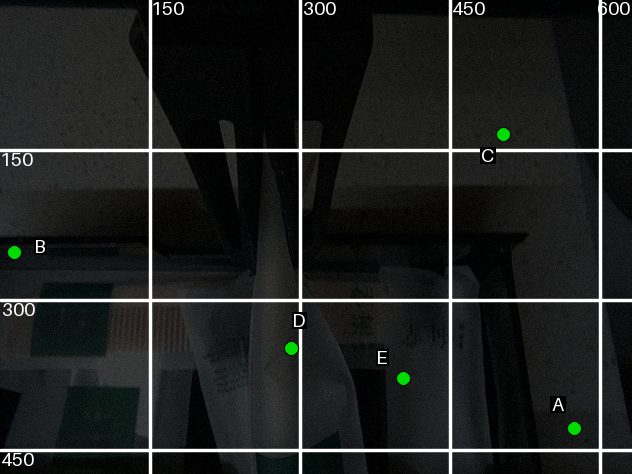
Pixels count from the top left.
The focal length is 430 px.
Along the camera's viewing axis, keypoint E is one hundred fifty-eight millimetres out.
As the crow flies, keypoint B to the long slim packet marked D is one hundred six millimetres.
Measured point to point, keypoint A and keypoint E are eighty-four millimetres apart.
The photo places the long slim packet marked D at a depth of one hundred nineteen millimetres.
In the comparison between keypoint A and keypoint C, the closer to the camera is keypoint A.
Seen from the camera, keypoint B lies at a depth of one hundred forty-seven millimetres.
